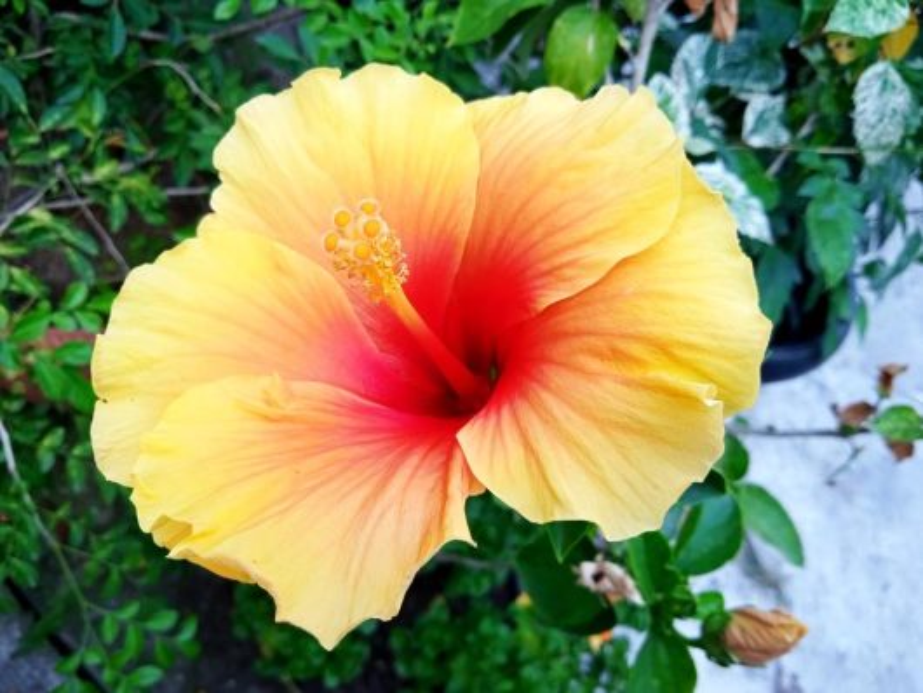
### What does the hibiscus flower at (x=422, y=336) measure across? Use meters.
approx. 0.154 meters

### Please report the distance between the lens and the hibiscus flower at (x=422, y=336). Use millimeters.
approx. 378 millimeters

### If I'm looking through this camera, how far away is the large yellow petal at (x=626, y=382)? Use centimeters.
approx. 33.4 centimeters

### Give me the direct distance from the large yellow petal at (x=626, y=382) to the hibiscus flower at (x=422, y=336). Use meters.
approx. 0.064 meters

